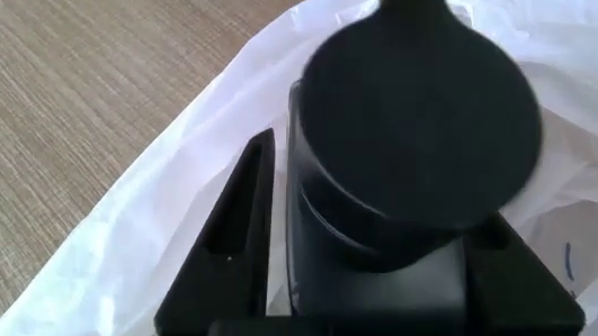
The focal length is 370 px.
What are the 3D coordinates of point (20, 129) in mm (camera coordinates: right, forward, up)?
(-140, 185, 19)

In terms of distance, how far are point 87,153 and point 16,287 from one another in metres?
0.065

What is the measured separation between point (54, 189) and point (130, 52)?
0.276 ft

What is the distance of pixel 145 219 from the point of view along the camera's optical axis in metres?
0.135

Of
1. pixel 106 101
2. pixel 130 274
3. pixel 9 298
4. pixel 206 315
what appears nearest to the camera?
pixel 206 315

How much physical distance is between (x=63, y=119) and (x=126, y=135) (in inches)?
1.37

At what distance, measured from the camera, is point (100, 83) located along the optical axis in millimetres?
197

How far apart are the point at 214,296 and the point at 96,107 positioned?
158mm

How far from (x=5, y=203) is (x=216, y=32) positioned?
0.450 ft

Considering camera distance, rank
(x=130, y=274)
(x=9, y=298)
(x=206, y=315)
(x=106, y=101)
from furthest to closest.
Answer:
(x=106, y=101), (x=9, y=298), (x=130, y=274), (x=206, y=315)

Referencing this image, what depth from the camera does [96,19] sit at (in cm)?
21.4

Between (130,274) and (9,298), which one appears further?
(9,298)

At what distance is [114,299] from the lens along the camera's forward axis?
0.420 feet

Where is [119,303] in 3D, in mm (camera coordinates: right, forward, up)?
(-62, 129, -47)

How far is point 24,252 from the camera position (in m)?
0.163

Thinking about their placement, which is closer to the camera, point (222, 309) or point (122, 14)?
point (222, 309)

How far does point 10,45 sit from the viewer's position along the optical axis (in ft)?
0.673

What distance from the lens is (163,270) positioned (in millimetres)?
135

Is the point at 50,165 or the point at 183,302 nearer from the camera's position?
the point at 183,302

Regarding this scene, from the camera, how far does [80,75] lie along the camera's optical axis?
7.83 inches

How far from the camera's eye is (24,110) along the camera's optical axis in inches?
7.47

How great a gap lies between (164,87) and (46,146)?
0.211ft

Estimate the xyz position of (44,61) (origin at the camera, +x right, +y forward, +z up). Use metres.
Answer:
(-0.140, 0.202, 0.059)
